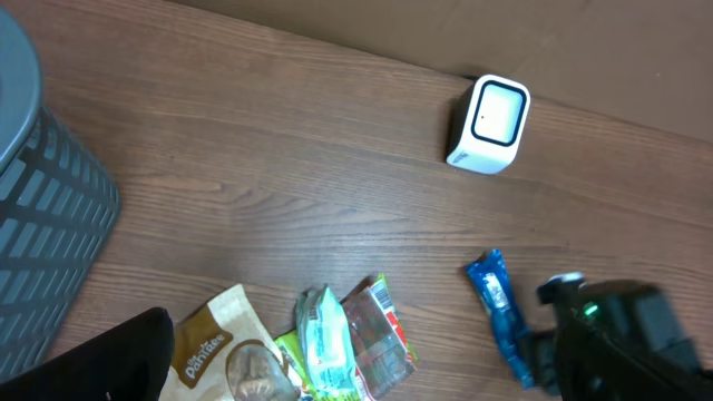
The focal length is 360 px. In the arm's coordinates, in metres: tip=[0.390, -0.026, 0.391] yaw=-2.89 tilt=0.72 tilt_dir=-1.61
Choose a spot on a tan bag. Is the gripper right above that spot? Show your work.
Tan bag: pixel (228, 365)
Going straight down, the gripper lands at: (280, 294)
Offset right in the picture: about -0.055 m
Offset up in the picture: about -0.079 m
Picture right, in the arm's axes = (cos(yaw), sin(yaw)) = (cos(-2.89), sin(-2.89)) = (-0.969, -0.249)
Picture up, in the arm's axes = (-sin(yaw), cos(yaw)) = (0.249, -0.969)
Move = offset right * picture right + offset up * picture up = -0.055 * (-0.969, -0.249) + (-0.079) * (0.249, -0.969) = (0.034, 0.090) m
Target = tip + move = (0.390, -0.026) + (0.034, 0.090) = (0.424, 0.064) m
Length of the move = sqrt(0.034^2 + 0.090^2) = 0.096 m
Lined up (within 0.02 m)? 0.096 >= 0.02, so no
